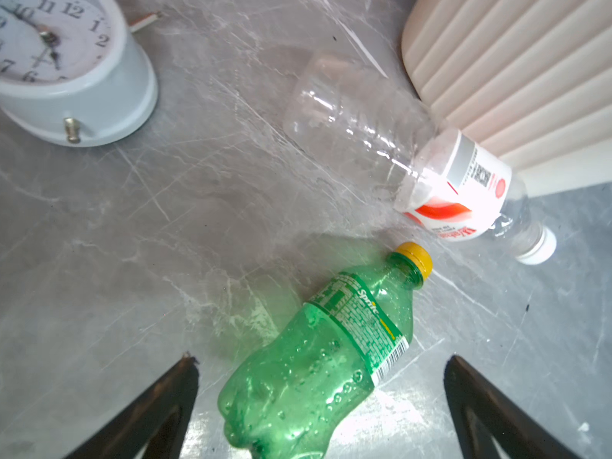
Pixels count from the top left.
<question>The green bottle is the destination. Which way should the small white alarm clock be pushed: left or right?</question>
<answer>right</answer>
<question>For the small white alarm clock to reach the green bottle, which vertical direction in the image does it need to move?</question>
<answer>down</answer>
